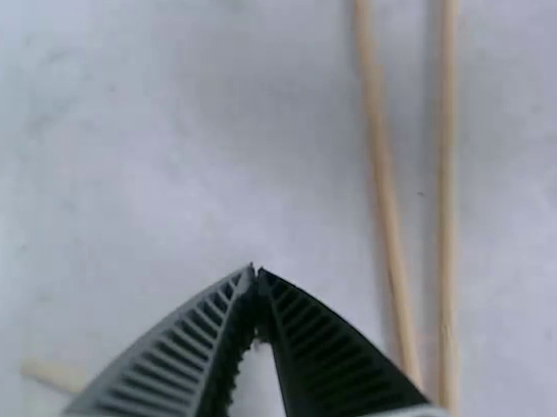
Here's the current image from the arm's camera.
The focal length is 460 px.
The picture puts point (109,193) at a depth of 150 mm.
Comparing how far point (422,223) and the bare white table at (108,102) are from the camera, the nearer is point (422,223).
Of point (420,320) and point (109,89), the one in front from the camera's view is point (420,320).
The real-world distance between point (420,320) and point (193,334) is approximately 65 mm.
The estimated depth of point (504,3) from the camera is 141 mm.
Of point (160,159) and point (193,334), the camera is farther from point (160,159).
